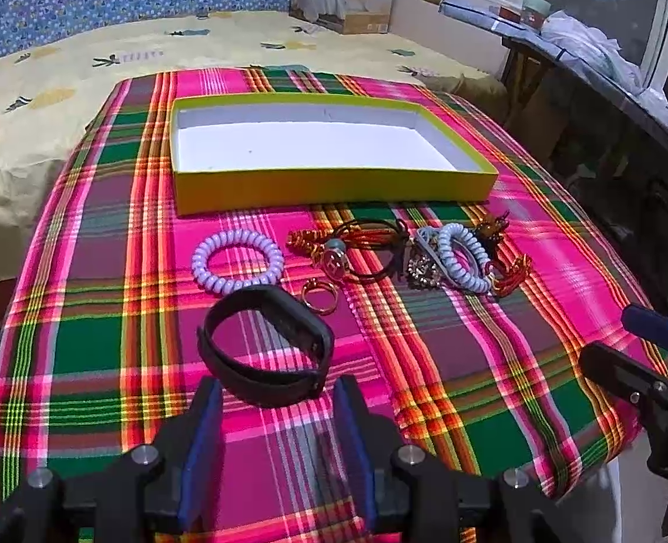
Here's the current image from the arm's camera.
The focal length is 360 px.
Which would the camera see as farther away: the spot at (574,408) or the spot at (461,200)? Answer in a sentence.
For the spot at (574,408) versus the spot at (461,200), the deeper object is the spot at (461,200).
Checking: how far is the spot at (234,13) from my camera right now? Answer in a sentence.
Along the camera's viewing axis, the spot at (234,13) is 125.8 centimeters out.
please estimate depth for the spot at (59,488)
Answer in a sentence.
The spot at (59,488) is at a depth of 5.3 centimeters.
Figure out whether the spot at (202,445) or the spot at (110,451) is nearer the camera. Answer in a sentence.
Depth-wise, of the spot at (110,451) and the spot at (202,445), the nearer is the spot at (202,445).
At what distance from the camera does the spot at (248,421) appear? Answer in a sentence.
Seen from the camera, the spot at (248,421) lies at a depth of 14.5 centimeters.
